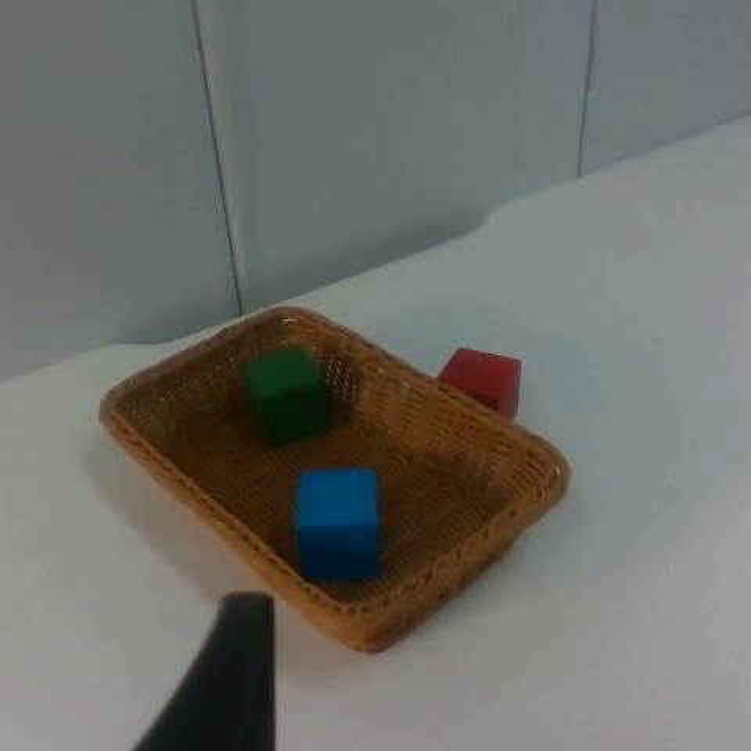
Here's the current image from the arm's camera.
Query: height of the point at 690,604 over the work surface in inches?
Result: 0
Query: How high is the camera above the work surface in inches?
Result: 19
